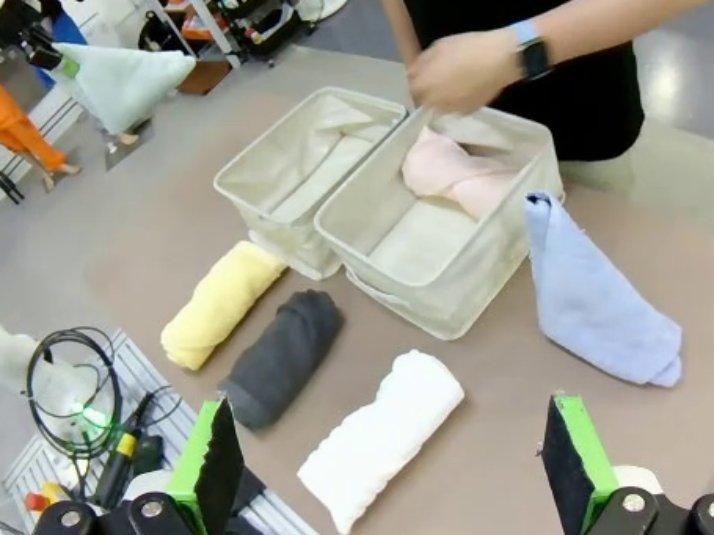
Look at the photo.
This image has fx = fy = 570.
Input: Which one is deeper in the image, point (x=435, y=305) or point (x=349, y=152)?
Output: point (x=349, y=152)
Input: Can you tell me whether point (x=51, y=281) or point (x=383, y=323) is closer to the camera?
Output: point (x=383, y=323)
Input: Please give distance of point (x=404, y=397) from point (x=383, y=323). [centimetres] Leave out the unit.
Output: 17.5
Input: How far is it from point (x=703, y=204) over to point (x=51, y=281)? [centimetres] Leave out the unit.
Output: 309.3
Input: Give an estimate of the distance between point (x=435, y=305) and point (x=675, y=104). [centimetres] Leave out the unit.
Output: 185.6
Input: How far does the camera sit from point (x=404, y=397)? [centimetres] Leave out the unit.
Output: 62.7
Input: Estimate the distance from the camera to point (x=675, y=104). [centimetres] Leave out the unit.
Output: 193.9
